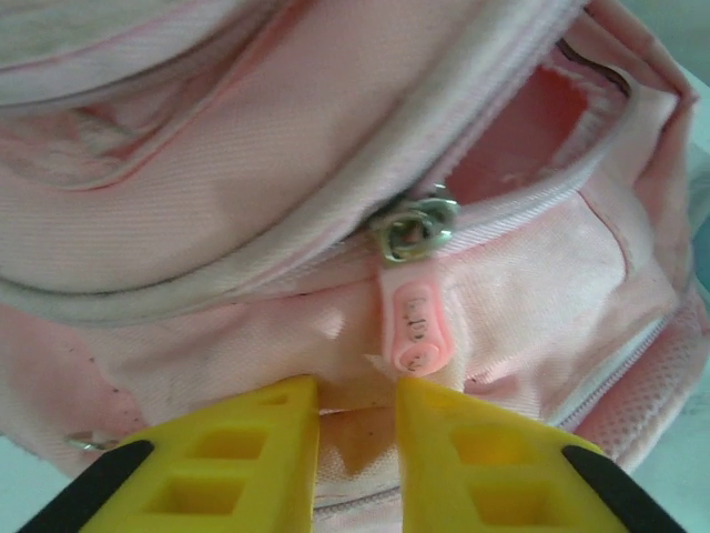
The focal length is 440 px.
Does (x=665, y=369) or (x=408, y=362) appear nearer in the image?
(x=408, y=362)

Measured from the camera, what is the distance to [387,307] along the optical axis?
0.266 feet

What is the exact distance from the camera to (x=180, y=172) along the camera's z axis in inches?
2.75

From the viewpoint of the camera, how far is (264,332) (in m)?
0.08

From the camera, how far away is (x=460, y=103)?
0.208 feet

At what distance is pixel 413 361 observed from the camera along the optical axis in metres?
0.08

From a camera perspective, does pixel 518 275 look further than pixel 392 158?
Yes

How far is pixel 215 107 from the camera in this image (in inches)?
2.78

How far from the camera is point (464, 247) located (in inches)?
3.35

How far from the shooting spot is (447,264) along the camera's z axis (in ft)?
0.28

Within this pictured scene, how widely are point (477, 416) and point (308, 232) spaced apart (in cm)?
4.2

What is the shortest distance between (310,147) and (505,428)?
55 mm

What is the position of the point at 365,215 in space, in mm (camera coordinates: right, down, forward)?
(2, -8, 72)

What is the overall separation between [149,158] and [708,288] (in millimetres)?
319

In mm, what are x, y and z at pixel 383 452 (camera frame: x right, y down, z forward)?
(6, 40, 92)

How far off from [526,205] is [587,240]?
0.03m

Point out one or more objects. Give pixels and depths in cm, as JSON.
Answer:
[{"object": "metal slider", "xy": [416, 232], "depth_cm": 7.5}]

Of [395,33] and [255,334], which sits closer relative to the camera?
[395,33]
